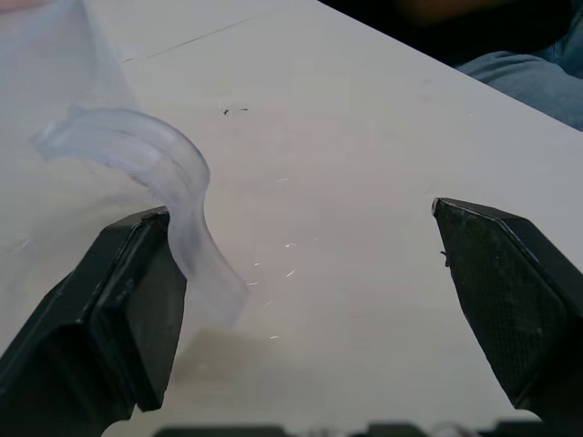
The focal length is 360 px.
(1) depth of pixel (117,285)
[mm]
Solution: It's 61mm away.
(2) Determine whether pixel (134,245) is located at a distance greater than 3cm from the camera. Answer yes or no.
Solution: yes
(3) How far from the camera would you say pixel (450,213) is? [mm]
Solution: Maybe 91mm.
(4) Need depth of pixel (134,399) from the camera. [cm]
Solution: Roughly 6.6cm.
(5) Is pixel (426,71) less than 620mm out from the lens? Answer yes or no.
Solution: yes
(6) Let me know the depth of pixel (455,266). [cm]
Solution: Somewhere near 8.9cm.
